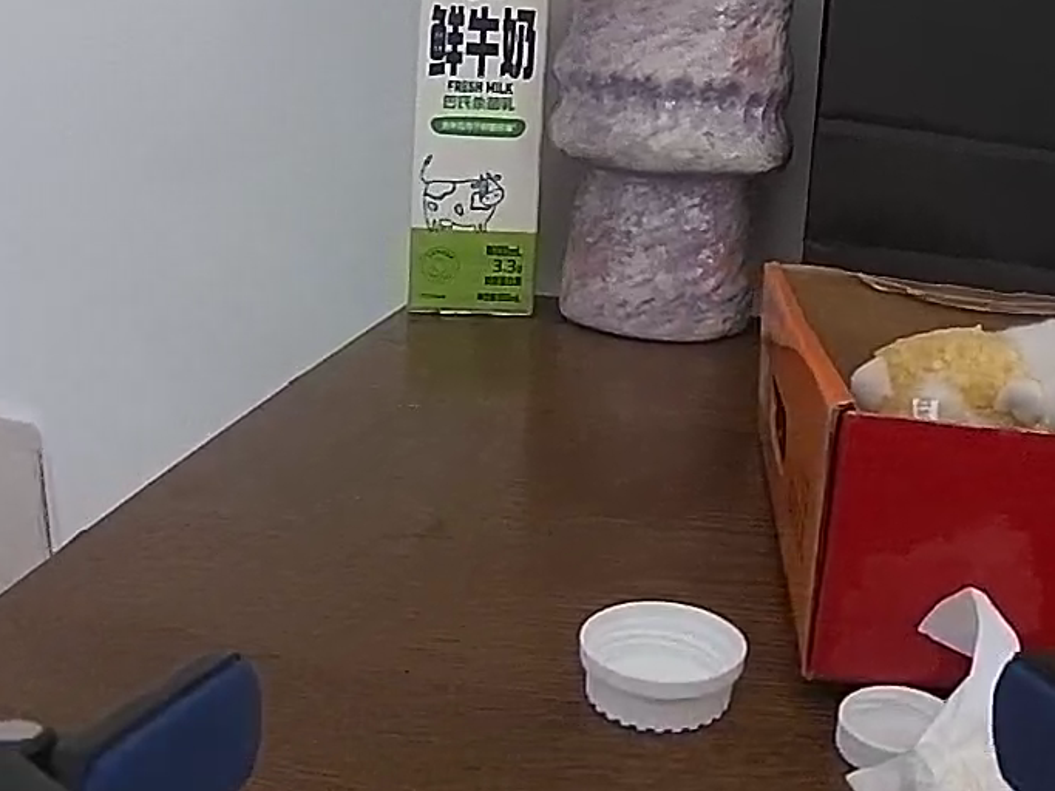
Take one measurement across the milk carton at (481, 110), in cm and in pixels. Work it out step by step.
Real span ≈ 6.9 cm
Endpoints: (418, 107), (541, 113)
Span in pixels = sqrt((541 - 418)^2 + (113 - 107)^2) = 123 px
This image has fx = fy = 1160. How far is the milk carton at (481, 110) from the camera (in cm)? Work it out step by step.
Depth = focal length * real span / span in pixels = 1160 * 6.9 / 123 = 65.1 cm
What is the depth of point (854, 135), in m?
0.583
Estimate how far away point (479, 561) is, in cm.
35.8
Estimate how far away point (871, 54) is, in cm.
57.3
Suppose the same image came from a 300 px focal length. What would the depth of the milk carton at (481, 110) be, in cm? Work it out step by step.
Depth = focal length * real span / span in pixels = 300 * 6.9 / 123 = 16.8 cm
